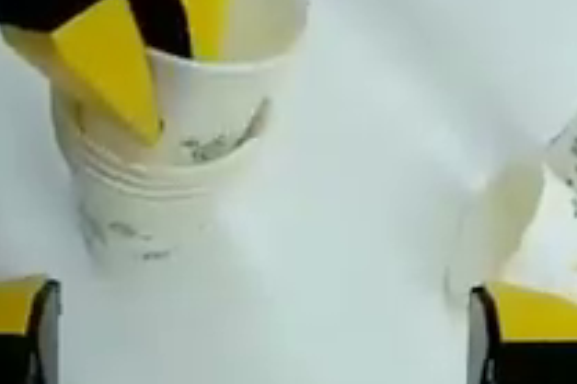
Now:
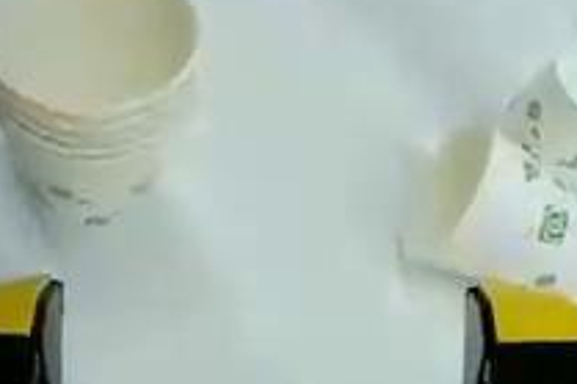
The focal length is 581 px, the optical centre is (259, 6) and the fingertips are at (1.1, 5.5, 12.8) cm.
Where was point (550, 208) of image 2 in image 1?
out of view
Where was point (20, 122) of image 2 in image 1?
[86, 159]
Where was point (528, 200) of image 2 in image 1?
[576, 236]
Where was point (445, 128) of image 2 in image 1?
[491, 163]
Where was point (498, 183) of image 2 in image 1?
[548, 220]
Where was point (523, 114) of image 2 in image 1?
[566, 150]
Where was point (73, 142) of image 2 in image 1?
[139, 181]
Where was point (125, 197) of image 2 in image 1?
[186, 233]
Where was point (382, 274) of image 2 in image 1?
[425, 305]
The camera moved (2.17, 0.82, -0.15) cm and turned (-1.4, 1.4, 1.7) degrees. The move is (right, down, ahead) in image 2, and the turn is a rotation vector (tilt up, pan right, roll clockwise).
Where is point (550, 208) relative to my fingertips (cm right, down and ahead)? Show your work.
Same point in image 1: out of view, so can't triangulate
Depth ≈ 22.6 cm
Right of the camera ≈ 13.1 cm
Down from the camera ≈ 9.1 cm
Offset = (right, down, depth) - fingertips = (13.1, 9.1, 22.6) - (1.1, 5.5, 12.8) = (12.0, 3.6, 9.8) cm
Would closing now pinch that exact spot? no
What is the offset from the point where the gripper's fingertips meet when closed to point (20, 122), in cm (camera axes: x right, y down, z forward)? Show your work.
Same point in image 1: (86, 159)
Lens distortion: too large to triangulate
Depth ≈ 16.6 cm
Right of the camera ≈ -7.3 cm
Down from the camera ≈ 3.6 cm
Offset = (right, down, depth) - fingertips = (-7.3, 3.6, 16.6) - (1.1, 5.5, 12.8) = (-8.4, -1.9, 3.8) cm
Would closing now pinch that exact spot? no
